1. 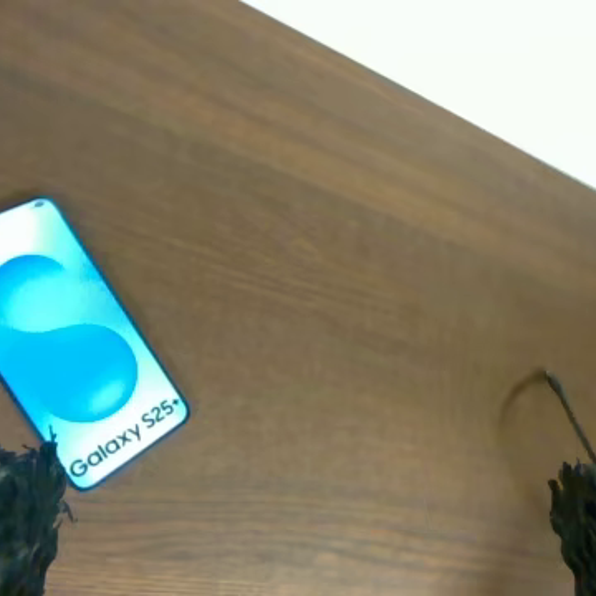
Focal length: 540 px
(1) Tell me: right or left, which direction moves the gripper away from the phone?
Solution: Right
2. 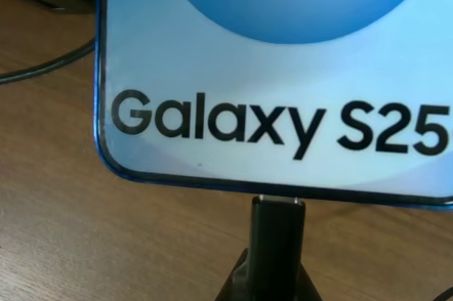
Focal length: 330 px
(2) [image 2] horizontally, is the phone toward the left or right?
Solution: Right
